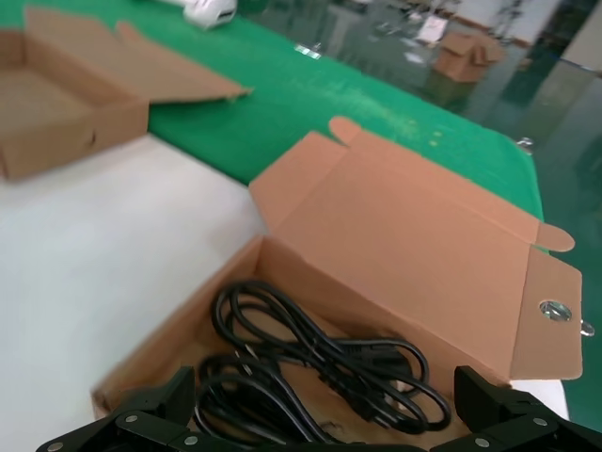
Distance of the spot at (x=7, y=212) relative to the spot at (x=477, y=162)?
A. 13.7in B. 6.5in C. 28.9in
C
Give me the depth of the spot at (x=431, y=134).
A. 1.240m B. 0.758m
B
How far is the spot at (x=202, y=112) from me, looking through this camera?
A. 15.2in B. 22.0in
B
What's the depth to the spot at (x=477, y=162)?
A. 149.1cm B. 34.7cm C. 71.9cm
C
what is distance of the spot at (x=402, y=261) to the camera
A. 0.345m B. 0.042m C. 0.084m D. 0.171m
A
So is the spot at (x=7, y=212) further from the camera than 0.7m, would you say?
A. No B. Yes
A
